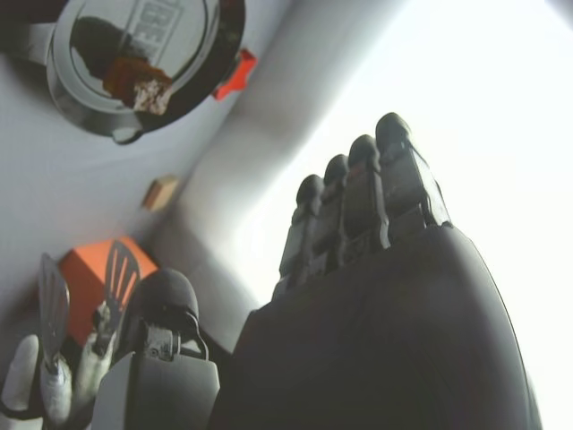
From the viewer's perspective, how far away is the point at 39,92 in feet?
0.623

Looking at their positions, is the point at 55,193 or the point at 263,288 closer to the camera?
the point at 55,193

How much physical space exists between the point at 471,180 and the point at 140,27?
37.1 centimetres

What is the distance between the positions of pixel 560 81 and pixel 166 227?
1.979ft

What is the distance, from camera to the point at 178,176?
1.482 ft

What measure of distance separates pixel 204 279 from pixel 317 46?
0.451 meters

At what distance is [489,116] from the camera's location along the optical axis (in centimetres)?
33.0

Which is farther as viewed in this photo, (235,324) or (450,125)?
(235,324)

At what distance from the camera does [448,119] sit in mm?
343

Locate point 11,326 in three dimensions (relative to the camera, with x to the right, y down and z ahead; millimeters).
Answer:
(-435, 144, 421)

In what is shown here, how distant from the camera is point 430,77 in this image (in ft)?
1.076

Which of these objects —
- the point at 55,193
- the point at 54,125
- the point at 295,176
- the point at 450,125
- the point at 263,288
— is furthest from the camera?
the point at 263,288

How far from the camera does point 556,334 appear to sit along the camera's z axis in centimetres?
42.9

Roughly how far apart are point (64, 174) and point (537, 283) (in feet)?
1.874

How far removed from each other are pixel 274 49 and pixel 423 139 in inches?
8.27

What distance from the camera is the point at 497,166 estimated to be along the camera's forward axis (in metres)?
0.352

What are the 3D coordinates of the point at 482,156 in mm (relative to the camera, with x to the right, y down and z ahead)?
(209, -86, 351)

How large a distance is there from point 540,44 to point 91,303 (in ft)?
2.018

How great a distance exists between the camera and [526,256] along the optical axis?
0.390 metres

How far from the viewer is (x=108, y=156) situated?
296 millimetres

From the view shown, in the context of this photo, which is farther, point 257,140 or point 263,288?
point 263,288

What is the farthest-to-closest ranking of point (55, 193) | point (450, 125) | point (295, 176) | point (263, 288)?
point (263, 288), point (295, 176), point (450, 125), point (55, 193)

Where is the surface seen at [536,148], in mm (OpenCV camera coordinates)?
(261, -91, 331)
